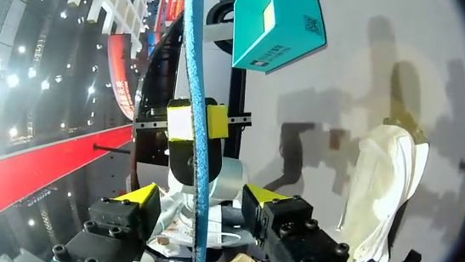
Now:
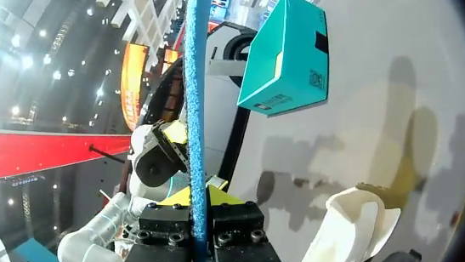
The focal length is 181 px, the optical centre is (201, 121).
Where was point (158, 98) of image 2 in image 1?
[150, 81]
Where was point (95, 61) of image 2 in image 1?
[80, 61]
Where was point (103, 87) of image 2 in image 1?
[93, 84]
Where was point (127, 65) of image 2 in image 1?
[113, 56]
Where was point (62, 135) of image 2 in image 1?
[64, 142]
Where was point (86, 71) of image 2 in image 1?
[73, 73]
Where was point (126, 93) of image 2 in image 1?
[117, 85]
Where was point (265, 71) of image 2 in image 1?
[255, 27]
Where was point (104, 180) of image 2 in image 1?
[114, 175]
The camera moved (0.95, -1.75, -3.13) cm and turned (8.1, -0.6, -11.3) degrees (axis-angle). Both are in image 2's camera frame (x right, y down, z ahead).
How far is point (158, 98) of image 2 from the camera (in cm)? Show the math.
In image 1: (150, 81)
Lens distortion: small
Without the rotation = (150, 81) rotated by (-8.1, 0.6, 11.3) degrees = (159, 98)
Parallax in x = 159 - 158 = 1 px, too small to triangulate
Estimated depth ≈ 268.2 cm
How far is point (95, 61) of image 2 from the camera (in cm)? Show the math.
In image 1: (80, 61)
Lens distortion: too large to triangulate
Estimated depth ≈ 527.8 cm
